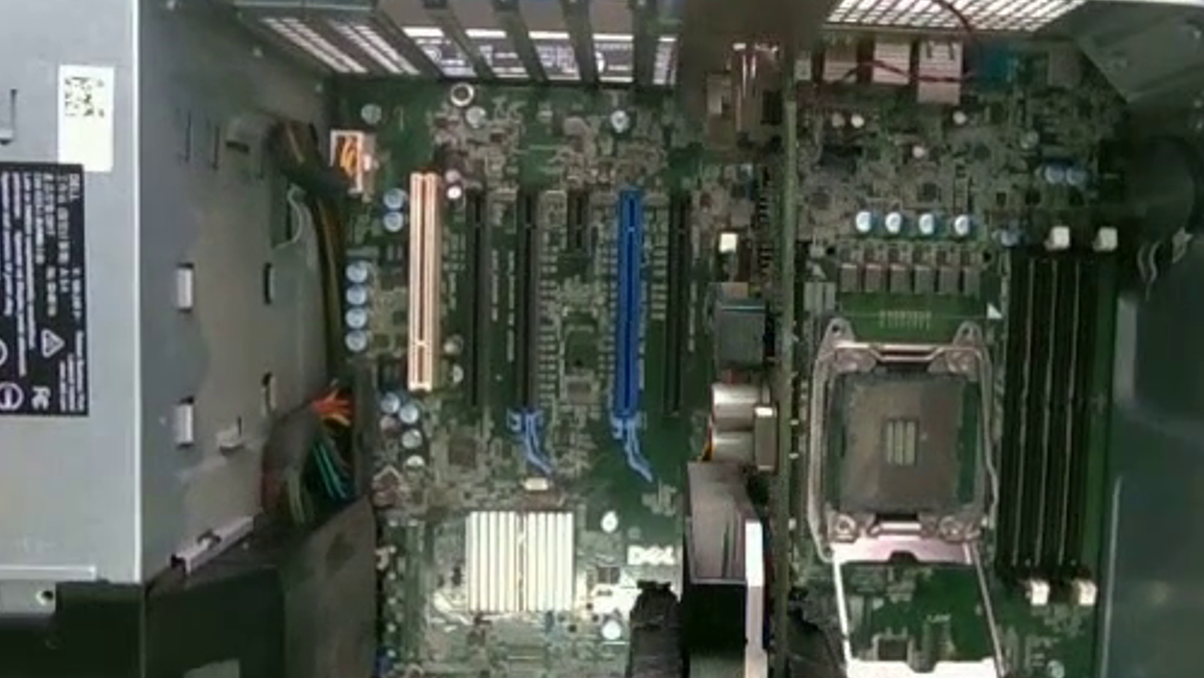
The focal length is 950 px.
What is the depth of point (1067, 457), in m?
0.40
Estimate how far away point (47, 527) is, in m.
0.24
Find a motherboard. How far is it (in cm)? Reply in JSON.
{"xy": [568, 266], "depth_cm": 38.9}
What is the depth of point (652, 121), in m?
0.39
